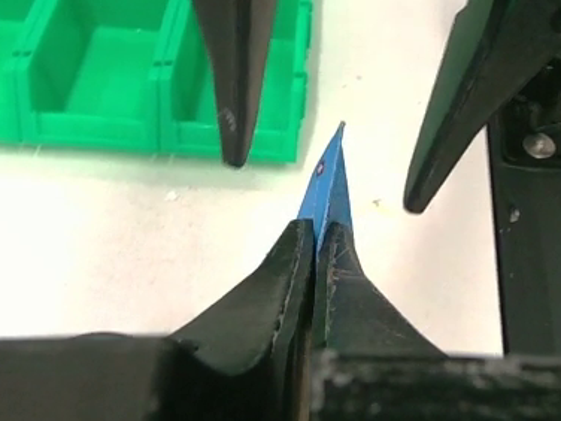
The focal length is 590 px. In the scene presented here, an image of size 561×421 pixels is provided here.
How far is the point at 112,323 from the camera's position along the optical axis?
0.482m

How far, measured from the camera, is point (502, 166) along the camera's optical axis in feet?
1.794

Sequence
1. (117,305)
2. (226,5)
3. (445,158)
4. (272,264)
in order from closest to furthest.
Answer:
(272,264) → (226,5) → (445,158) → (117,305)

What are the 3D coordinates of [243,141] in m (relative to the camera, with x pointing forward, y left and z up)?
(0.168, 0.010, 0.020)

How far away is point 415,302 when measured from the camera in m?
0.485

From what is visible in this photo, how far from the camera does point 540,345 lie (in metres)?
0.464

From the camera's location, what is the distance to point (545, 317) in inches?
18.67

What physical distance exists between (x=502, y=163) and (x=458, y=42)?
431mm

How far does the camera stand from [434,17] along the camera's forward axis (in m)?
0.646

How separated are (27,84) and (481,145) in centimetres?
41.5

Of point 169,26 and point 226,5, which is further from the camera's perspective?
point 169,26

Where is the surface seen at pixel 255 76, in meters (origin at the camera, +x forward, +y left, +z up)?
(0.161, 0.007, 0.037)

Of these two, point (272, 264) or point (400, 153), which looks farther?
point (400, 153)

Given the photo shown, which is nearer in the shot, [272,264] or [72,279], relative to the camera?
[272,264]

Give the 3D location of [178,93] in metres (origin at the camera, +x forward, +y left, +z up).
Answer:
(0.522, 0.089, 0.104)

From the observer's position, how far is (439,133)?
0.496 ft

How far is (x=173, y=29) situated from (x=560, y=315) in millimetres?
416

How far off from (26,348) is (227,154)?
13.9cm

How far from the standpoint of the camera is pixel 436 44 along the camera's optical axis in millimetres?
626

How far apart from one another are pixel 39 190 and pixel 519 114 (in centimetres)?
45.9

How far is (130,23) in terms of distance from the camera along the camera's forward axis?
2.037ft

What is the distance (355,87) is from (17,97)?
313 mm

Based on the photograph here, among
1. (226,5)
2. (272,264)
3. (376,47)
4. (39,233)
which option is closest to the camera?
(272,264)
